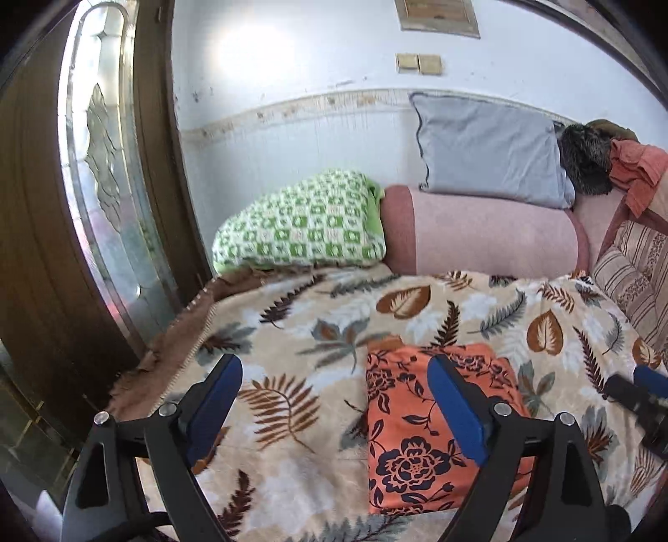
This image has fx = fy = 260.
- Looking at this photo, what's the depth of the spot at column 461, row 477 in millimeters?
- about 195 millimeters
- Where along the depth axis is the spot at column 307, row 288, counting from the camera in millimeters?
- about 648 millimeters
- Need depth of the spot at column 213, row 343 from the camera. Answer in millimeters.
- about 516 millimeters
